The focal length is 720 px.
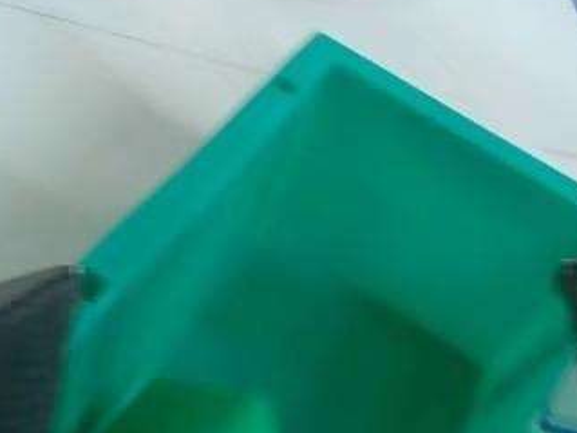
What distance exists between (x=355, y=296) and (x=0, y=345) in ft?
0.65

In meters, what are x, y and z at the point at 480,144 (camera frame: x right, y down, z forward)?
(0.058, -0.022, 0.216)

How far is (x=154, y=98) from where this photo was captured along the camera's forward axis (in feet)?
1.03

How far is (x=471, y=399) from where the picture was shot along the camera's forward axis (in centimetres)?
25.0

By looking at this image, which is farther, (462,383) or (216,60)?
(216,60)

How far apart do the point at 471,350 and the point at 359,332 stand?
0.04 m

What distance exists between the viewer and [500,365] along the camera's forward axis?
0.840ft

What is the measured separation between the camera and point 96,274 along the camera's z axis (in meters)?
0.14

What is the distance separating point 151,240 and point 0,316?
7.7 cm

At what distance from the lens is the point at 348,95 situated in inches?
8.74

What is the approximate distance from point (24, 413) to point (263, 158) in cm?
12.6

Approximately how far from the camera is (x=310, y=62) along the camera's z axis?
0.698 feet

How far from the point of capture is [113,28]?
340mm

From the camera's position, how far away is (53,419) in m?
0.09

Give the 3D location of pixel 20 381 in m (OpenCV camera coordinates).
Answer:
(-0.029, 0.018, 0.077)
